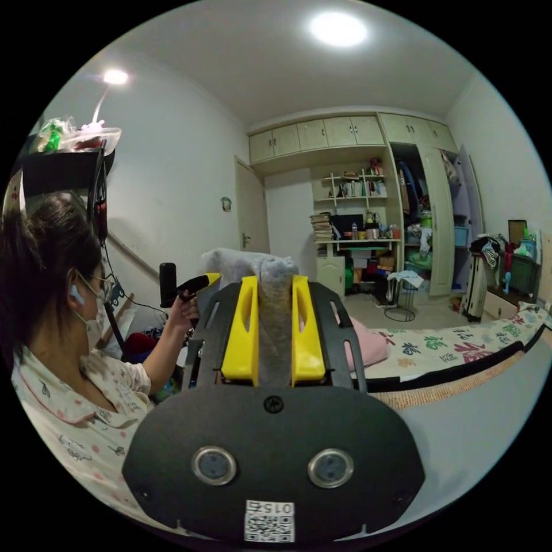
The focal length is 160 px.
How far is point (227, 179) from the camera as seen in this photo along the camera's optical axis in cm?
241.6

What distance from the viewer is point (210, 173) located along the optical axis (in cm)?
204.4

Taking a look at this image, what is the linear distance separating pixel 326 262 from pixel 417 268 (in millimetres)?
1793

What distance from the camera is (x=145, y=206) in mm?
1257

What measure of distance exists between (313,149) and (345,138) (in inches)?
27.99

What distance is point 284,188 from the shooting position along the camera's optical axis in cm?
357.5

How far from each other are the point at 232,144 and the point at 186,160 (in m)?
1.318

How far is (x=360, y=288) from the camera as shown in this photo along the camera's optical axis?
3.382 meters

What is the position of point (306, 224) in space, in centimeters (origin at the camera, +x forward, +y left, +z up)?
(358.5, -77.7, 122.1)

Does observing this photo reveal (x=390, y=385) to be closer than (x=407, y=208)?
Yes

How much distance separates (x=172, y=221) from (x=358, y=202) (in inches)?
138.07

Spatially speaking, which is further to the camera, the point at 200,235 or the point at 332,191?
the point at 332,191

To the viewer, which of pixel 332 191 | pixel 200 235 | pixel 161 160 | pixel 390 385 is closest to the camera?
pixel 390 385

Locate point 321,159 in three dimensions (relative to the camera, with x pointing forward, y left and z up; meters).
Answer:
(2.898, -1.053, 2.548)

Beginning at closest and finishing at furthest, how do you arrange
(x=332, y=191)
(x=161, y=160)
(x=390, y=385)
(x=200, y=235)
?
(x=390, y=385) → (x=161, y=160) → (x=200, y=235) → (x=332, y=191)

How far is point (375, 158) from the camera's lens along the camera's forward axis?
8.352 ft

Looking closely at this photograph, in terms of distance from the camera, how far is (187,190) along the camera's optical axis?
173.6cm

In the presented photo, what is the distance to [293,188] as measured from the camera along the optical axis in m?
3.507

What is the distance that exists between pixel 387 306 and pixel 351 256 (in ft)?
3.996

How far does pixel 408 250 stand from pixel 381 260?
58.3 cm

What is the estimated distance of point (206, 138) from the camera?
5.971ft

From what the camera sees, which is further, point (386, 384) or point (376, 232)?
point (376, 232)

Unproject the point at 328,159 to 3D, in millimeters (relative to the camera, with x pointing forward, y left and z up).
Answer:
(2879, -1206, 2557)
